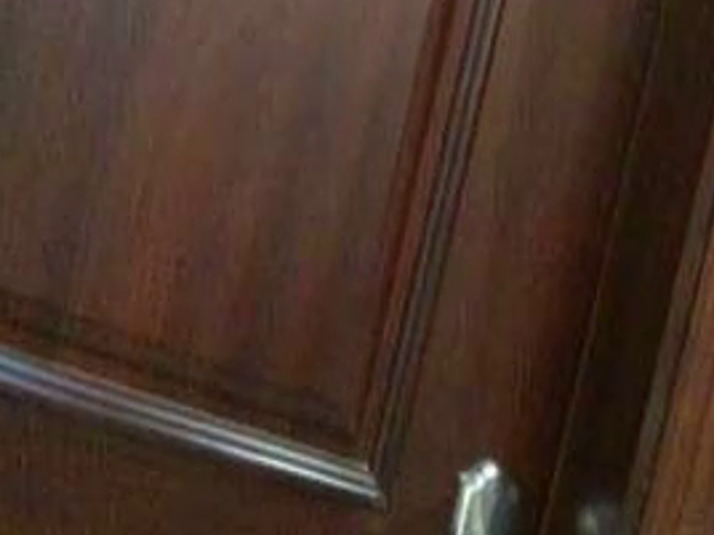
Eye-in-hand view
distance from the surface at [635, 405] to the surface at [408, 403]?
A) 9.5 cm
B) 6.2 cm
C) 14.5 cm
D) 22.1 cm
C

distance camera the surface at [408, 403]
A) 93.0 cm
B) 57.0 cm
B

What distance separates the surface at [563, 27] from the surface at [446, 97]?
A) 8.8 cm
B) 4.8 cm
A

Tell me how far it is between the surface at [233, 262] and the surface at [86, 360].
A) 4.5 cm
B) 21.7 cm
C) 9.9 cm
C

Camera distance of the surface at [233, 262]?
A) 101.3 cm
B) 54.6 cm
B

